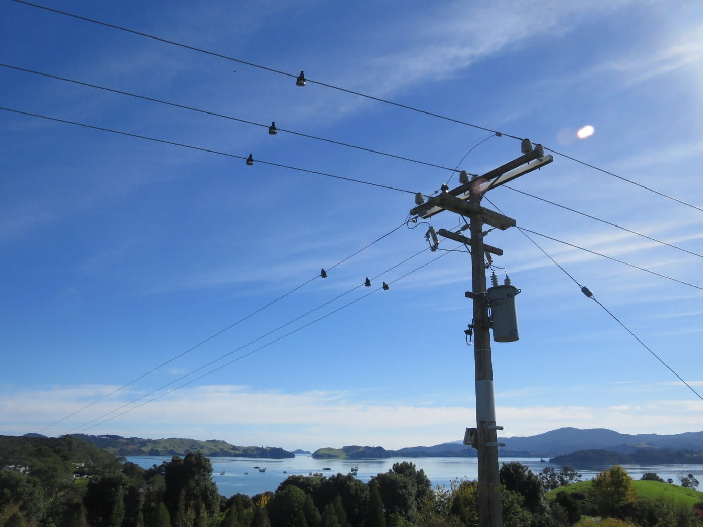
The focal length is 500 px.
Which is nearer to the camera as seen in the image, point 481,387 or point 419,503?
point 481,387

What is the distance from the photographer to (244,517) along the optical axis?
153ft

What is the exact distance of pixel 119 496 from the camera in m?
51.5

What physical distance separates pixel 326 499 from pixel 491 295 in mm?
51534

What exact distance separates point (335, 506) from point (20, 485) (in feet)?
146

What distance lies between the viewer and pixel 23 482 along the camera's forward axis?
216 feet

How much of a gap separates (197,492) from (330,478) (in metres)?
16.4

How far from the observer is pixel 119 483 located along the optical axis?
52.8 metres

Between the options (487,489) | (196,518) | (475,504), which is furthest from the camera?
(196,518)

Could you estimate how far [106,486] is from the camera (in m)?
52.2

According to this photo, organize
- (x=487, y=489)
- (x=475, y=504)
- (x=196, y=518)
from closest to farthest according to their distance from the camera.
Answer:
(x=487, y=489) → (x=475, y=504) → (x=196, y=518)

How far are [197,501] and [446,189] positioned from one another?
55872 millimetres

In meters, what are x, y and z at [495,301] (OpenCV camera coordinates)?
(3.25, 0.86, 11.30)

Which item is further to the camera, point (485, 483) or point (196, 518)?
point (196, 518)

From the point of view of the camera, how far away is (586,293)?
44.5 feet

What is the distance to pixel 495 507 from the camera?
33.2ft

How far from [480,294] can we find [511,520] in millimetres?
18978

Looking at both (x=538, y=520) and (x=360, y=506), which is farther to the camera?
(x=360, y=506)

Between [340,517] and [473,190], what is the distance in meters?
42.4

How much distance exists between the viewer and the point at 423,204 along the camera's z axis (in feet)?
42.0

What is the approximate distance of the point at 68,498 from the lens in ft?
254

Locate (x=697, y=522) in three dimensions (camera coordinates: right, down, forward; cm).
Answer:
(2392, 1792, 3469)

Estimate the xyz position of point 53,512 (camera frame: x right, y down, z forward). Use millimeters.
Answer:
(-42240, 35338, 71062)
